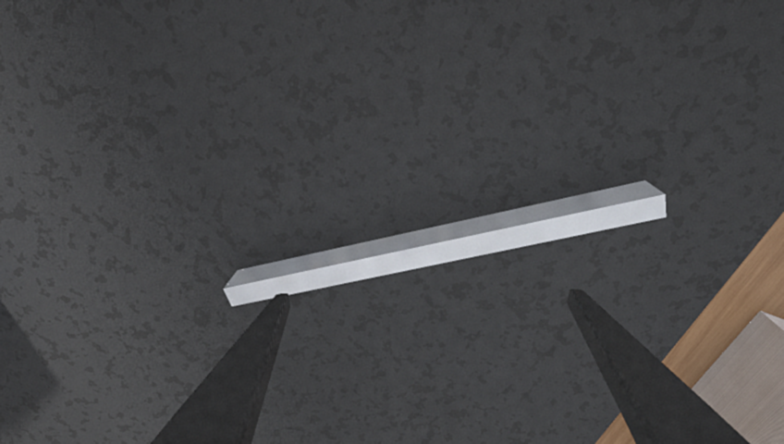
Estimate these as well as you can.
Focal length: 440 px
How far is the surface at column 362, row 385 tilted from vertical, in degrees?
90 degrees
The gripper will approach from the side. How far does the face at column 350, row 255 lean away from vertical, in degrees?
0 degrees
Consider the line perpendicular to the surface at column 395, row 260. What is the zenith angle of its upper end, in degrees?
0 degrees
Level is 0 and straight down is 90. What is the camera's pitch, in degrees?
66 degrees
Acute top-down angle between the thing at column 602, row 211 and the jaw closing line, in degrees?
14 degrees
